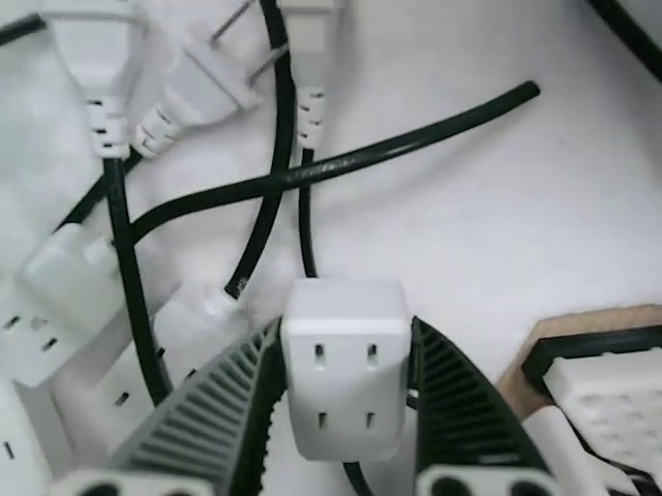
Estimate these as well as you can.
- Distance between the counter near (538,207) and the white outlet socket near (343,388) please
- The distance is about 0.077 m.
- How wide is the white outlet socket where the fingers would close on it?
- Close to 0.029 m.
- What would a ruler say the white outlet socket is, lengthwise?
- Probably 0.051 m.
